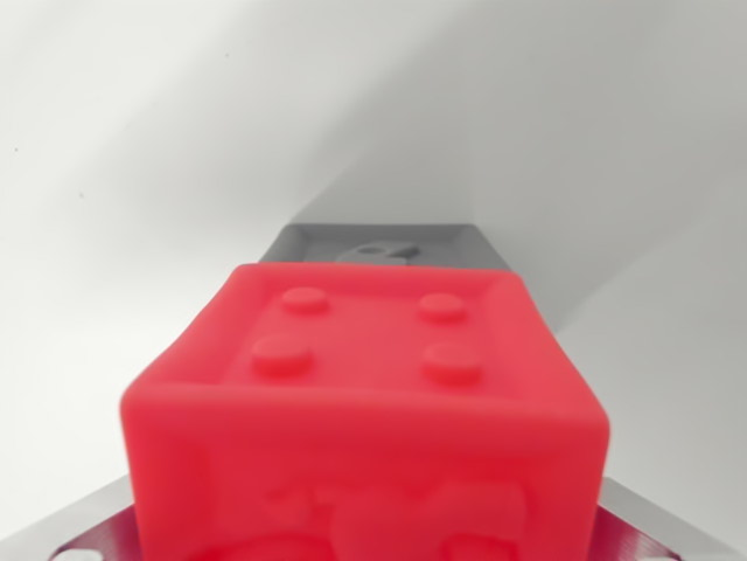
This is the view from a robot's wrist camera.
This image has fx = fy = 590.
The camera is 6 in above the table.
